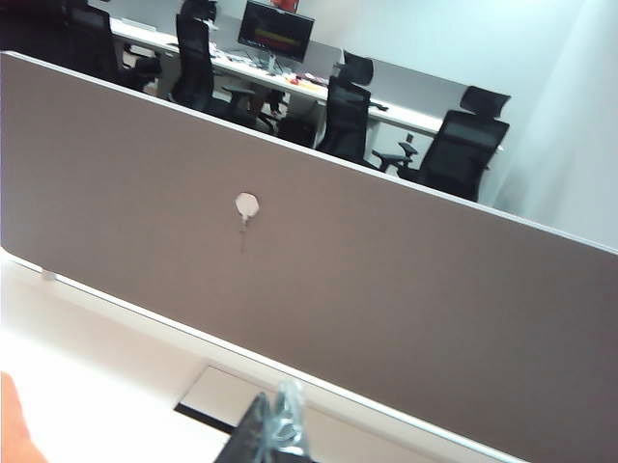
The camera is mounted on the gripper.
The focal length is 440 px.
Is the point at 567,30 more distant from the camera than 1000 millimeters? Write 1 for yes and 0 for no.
1
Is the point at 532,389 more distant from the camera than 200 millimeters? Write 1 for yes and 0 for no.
1
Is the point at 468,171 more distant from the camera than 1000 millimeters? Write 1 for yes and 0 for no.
1
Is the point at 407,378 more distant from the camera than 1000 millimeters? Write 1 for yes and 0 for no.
0
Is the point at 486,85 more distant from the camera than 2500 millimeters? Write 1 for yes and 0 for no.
1
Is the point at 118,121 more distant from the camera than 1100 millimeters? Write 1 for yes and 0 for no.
0
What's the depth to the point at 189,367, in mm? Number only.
635
